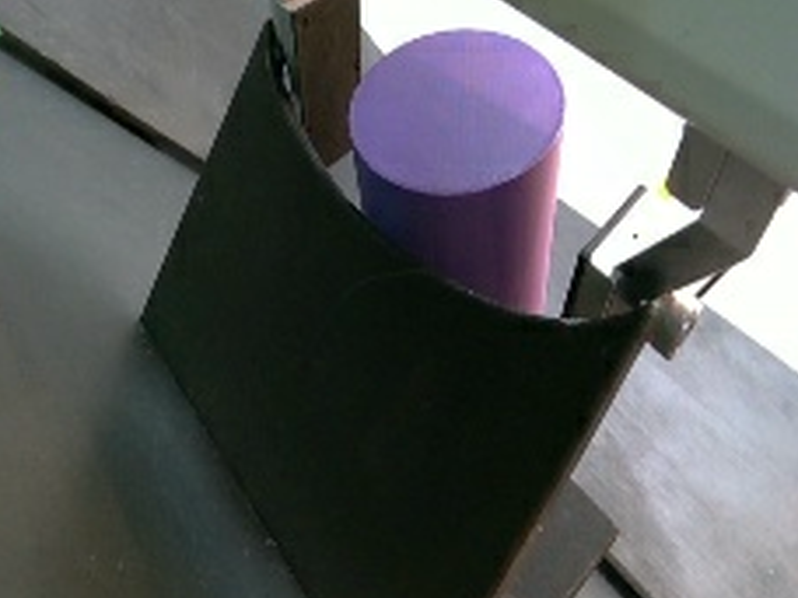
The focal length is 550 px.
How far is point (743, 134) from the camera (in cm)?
6.8
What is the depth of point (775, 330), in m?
0.47
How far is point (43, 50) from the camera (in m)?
0.29
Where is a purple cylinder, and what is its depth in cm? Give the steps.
Location: (456, 134)
Opposite edges: (357, 158), (553, 175)
Span in the image = √((553 - 357)² + (175 - 158)²) = 197 px
Physical span ≈ 4.2 cm
Depth = focal length × physical span / span in the image = 550 × 4.2 / 197 = 11.7 cm
